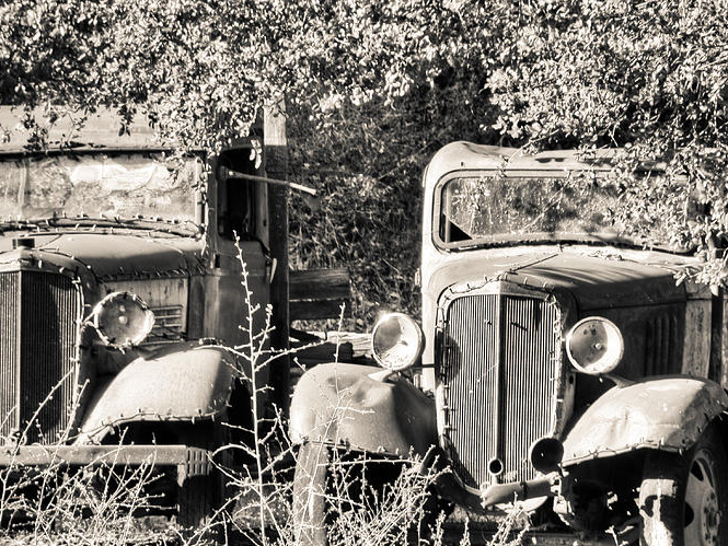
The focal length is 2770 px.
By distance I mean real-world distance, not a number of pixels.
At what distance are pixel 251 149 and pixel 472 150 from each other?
191 centimetres

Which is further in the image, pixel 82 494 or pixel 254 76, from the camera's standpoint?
pixel 254 76

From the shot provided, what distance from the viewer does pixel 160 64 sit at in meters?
19.3

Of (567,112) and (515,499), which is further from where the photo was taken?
(567,112)

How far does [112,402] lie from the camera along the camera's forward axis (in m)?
14.1

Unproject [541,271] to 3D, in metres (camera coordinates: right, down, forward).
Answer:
(0.91, -0.01, 14.21)

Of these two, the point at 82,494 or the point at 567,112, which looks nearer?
the point at 82,494

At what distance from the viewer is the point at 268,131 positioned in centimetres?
1866

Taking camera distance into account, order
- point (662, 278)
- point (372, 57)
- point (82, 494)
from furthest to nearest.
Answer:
point (372, 57), point (662, 278), point (82, 494)

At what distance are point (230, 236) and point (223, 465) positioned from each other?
3412 mm

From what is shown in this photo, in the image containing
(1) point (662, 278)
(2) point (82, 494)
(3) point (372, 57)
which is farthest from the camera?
(3) point (372, 57)

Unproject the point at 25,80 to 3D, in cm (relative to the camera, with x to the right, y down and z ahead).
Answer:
(-250, -142, 2041)

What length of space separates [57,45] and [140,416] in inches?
296

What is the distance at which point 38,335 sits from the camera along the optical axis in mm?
14617

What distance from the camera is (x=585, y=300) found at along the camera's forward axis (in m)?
14.0

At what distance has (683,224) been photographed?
14.8m

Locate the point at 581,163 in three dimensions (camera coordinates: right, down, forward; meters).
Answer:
(1.26, -0.63, 16.05)

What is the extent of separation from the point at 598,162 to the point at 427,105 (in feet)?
34.4

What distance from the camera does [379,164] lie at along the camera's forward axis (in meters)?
26.7

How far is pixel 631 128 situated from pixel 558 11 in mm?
987

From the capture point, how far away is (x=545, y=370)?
45.0 feet

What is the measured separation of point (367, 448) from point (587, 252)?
116 inches

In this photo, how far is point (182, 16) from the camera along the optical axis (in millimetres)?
19536
